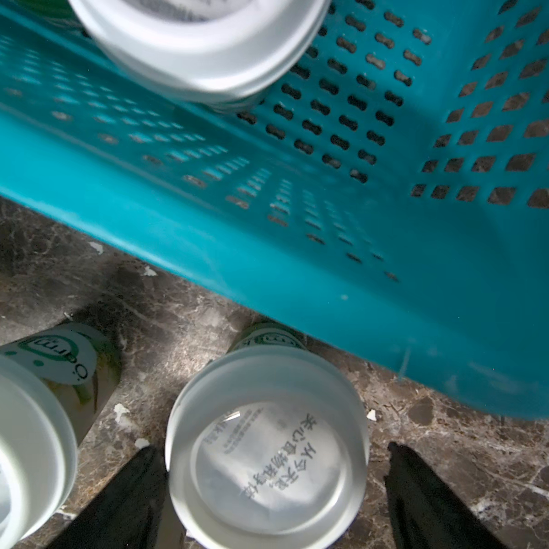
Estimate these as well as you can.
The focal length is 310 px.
how far is the turquoise basket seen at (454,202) off the gripper line vertically in the hand cam
6.1 centimetres up.
Question for the scene: gripper goes 10 centimetres ahead in its facing direction — is the turquoise basket still beyond it?
Nope.
